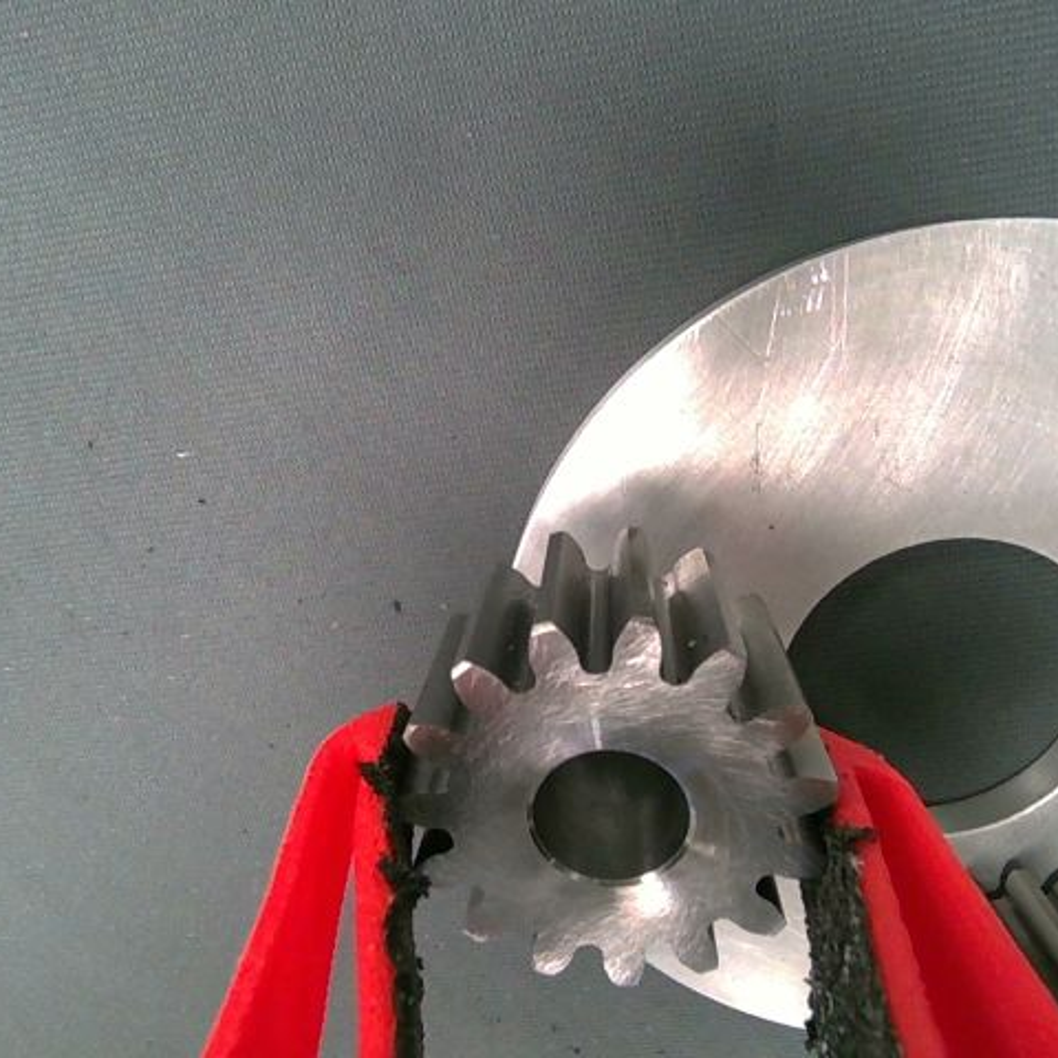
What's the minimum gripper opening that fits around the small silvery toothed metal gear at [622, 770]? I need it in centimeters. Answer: Approximately 3.6 cm.
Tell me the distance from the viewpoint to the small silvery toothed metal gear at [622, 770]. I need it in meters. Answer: Approximately 0.083 m.
